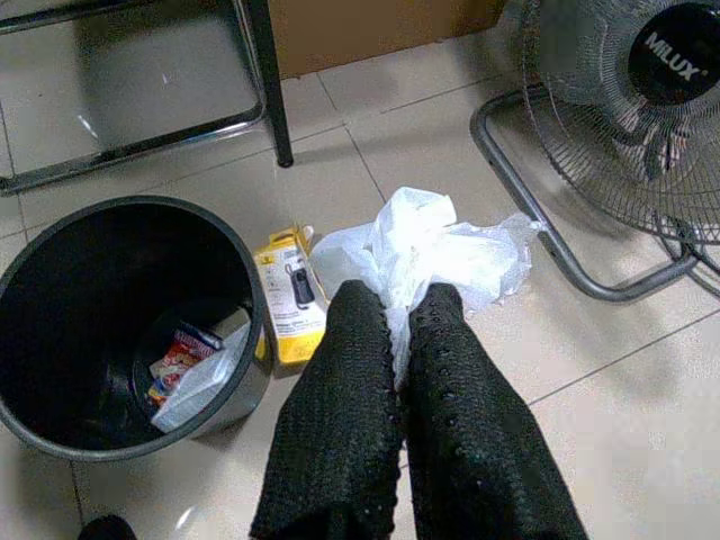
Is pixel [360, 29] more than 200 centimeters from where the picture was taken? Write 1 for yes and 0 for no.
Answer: 0
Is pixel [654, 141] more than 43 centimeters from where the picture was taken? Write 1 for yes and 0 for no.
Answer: 1
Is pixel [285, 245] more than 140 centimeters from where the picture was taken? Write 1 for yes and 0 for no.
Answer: 0
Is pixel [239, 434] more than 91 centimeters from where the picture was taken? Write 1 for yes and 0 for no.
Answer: 0
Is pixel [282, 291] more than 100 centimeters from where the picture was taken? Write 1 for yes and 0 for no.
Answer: 0
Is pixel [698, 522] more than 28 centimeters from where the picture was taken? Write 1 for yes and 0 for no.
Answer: 1
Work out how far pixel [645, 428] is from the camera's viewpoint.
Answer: 70.2 centimeters
